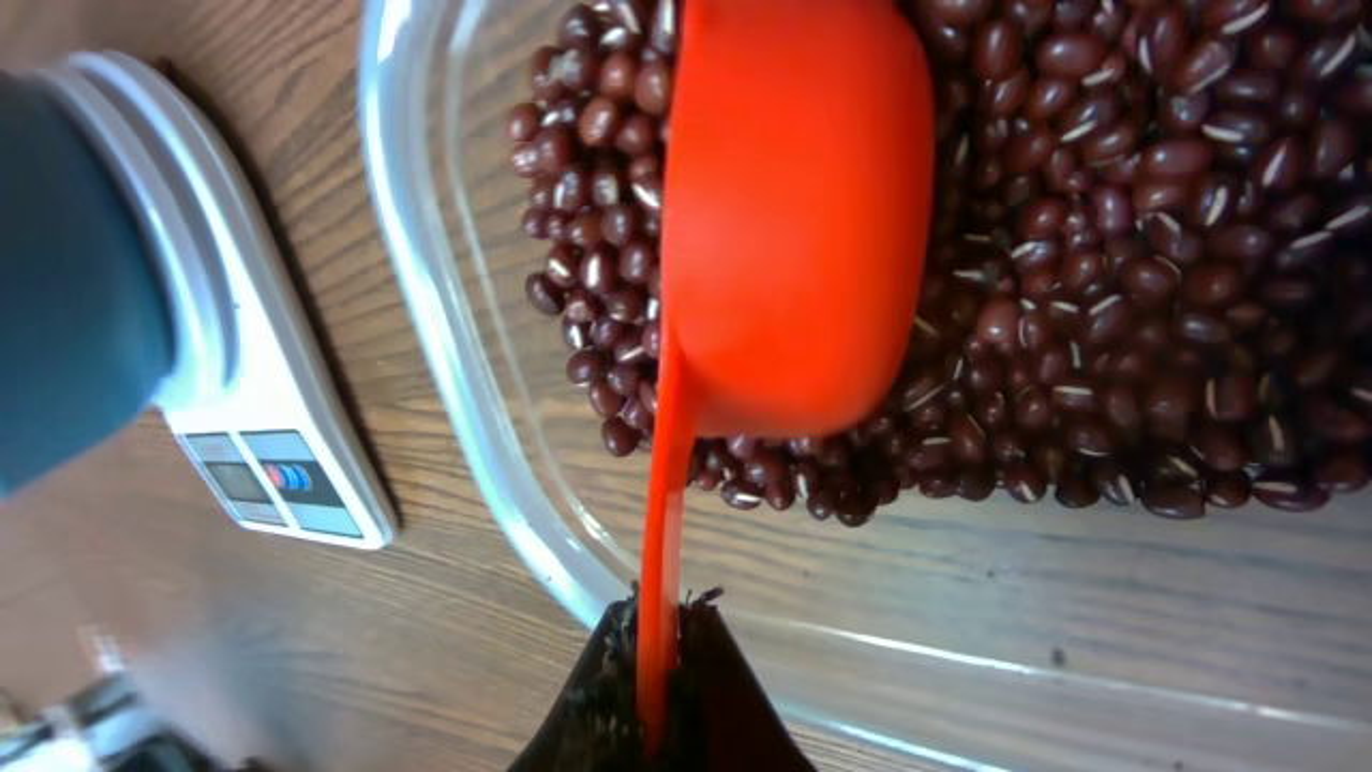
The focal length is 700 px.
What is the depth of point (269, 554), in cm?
41.9
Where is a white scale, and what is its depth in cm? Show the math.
Location: (249, 406)
Edges: (96, 54), (311, 538)
Size in pixels = √((311 - 96)² + (538 - 54)²) = 530 px
Actual size ≈ 21.3 cm
Distance = focal length × actual size / size in pixels = 700 × 21.3 / 530 = 28.1 cm
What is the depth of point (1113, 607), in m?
0.141
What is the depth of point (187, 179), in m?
0.247
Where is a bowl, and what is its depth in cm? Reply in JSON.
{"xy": [997, 633], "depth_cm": 15.8}
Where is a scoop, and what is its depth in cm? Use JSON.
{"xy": [802, 104], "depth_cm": 8.8}
